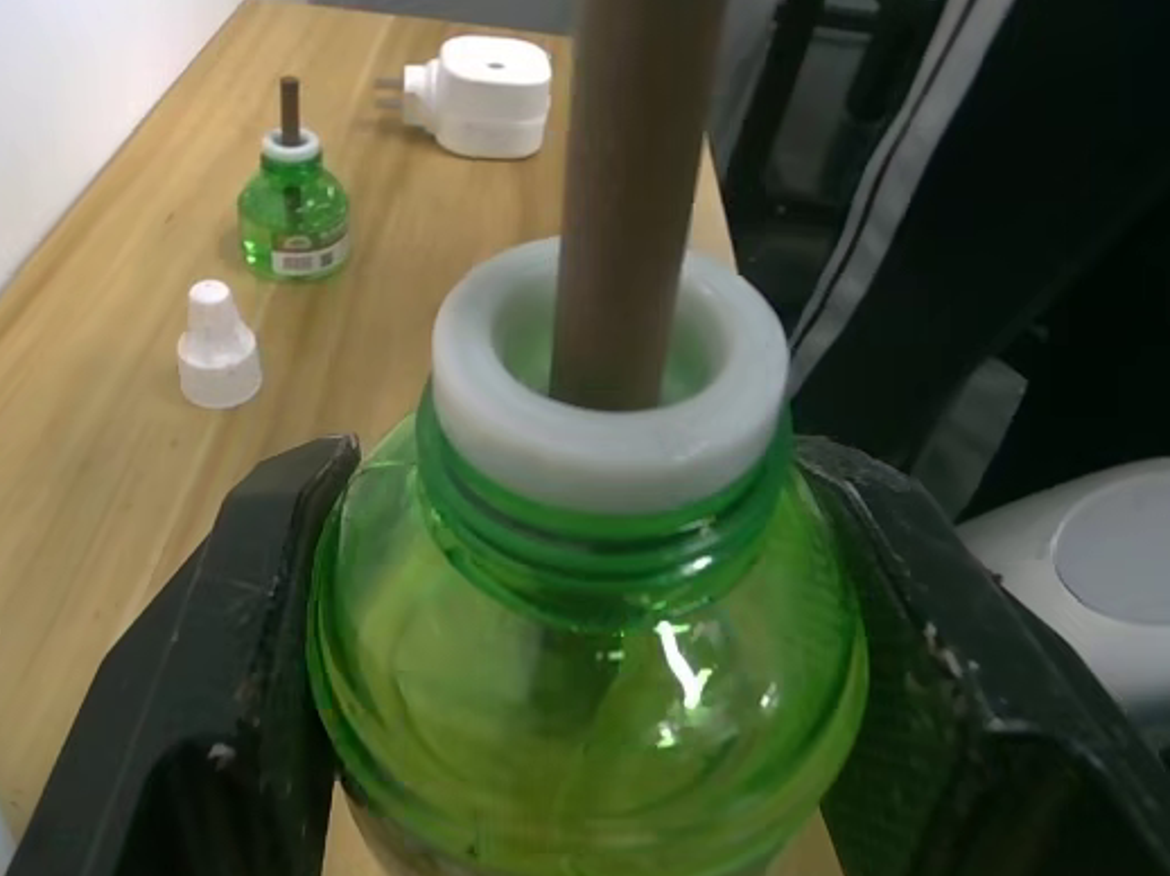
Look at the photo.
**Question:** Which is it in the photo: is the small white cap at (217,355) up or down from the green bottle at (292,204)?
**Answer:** down

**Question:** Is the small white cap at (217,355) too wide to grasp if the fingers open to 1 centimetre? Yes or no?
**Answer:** yes

